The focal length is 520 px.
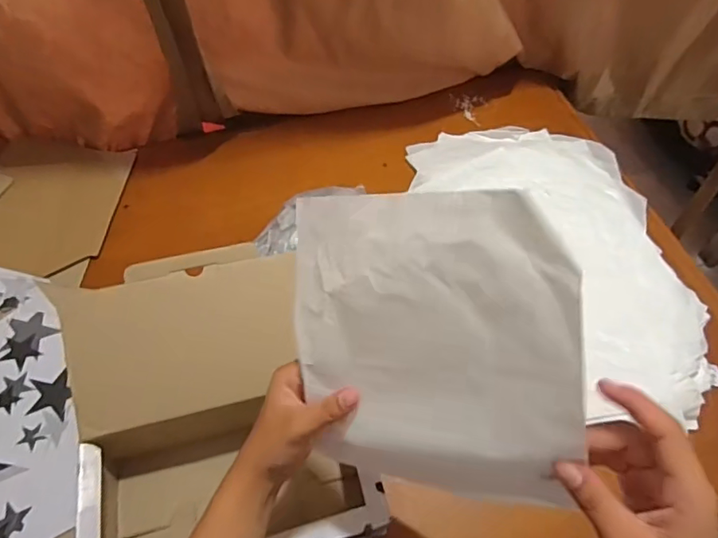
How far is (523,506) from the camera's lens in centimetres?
54.6

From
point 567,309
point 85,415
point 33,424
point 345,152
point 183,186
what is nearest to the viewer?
point 567,309

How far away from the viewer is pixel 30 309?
67.2 cm

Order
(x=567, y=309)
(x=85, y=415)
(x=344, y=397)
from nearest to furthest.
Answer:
(x=567, y=309) < (x=344, y=397) < (x=85, y=415)

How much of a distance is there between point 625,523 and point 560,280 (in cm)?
13.6

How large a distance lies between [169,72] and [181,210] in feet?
0.67

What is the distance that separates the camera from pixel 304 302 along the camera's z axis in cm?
39.3

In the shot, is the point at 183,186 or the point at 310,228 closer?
the point at 310,228

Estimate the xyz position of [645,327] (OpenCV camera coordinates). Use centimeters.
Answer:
(37.4, 7.6, 68.1)

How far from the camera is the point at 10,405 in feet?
2.02

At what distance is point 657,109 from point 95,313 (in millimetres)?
1081

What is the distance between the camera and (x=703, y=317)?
695 millimetres

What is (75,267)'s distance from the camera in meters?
0.76

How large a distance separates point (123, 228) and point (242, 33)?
0.34 metres

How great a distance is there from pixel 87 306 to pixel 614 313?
642 mm

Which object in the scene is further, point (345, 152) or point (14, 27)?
point (345, 152)

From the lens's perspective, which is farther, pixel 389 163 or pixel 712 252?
pixel 712 252

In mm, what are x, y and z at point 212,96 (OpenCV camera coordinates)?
(-225, -265, 805)

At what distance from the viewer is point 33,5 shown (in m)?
0.63

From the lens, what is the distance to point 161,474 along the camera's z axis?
1.999 ft

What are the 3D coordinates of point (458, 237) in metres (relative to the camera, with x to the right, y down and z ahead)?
(0.056, -0.018, 0.293)

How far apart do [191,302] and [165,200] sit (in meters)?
0.28

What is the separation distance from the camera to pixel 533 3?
0.86 meters
